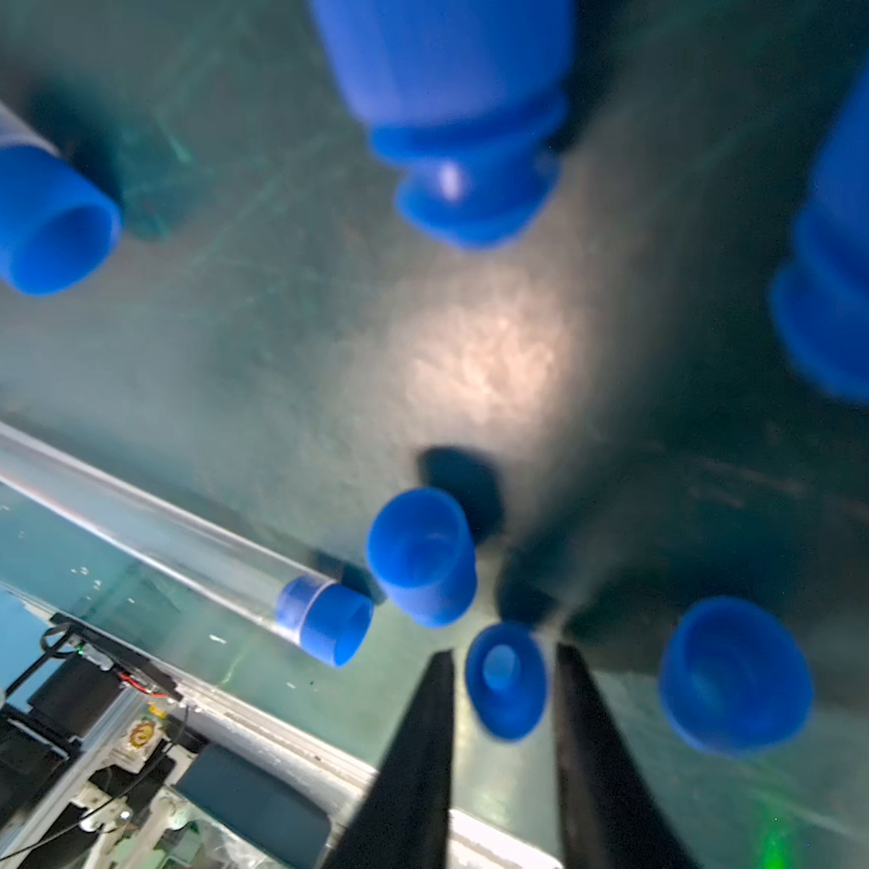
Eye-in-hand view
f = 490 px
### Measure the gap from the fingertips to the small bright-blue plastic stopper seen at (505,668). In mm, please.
12 millimetres.

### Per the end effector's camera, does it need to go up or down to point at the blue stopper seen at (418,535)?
Up.

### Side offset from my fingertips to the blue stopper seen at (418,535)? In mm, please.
Left 11 millimetres.

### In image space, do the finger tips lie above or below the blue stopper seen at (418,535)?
Below.

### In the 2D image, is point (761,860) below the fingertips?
Yes.

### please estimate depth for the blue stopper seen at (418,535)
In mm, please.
70 millimetres.

